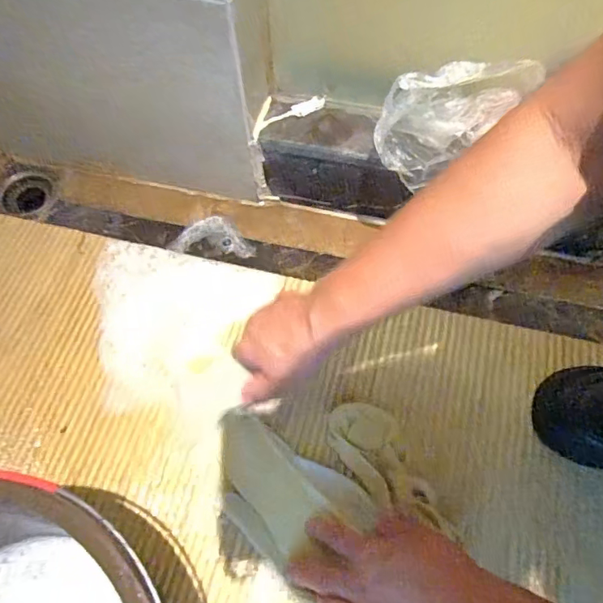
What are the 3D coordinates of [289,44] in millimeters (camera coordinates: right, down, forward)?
(-13, -283, 535)

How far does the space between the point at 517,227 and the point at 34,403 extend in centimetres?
48.0

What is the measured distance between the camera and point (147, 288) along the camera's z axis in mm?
560

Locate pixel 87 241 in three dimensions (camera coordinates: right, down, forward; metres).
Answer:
(-0.261, -0.073, 0.594)

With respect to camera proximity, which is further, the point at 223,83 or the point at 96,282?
the point at 96,282

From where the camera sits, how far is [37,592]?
382mm

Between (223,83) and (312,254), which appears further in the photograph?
(312,254)

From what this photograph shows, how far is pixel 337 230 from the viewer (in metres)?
0.614

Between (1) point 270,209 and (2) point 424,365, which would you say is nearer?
(2) point 424,365

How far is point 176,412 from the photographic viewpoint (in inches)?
19.49

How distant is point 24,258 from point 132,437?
0.264m

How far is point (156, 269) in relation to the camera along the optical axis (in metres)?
0.568

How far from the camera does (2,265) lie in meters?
0.574

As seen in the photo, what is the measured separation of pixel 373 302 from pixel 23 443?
1.240 ft

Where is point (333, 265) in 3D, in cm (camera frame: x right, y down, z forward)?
(3.9, -4.4, 59.2)

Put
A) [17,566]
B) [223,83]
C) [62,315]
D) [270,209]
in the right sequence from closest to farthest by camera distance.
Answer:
[17,566] < [223,83] < [62,315] < [270,209]

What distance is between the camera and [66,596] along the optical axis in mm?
381

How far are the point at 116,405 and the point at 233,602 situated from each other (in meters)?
0.217

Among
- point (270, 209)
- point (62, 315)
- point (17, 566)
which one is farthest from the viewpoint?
point (270, 209)

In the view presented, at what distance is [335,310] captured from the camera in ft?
1.215

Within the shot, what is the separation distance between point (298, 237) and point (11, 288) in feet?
1.121

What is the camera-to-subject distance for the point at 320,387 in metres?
0.497

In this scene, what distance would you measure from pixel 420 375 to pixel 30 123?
22.68 inches
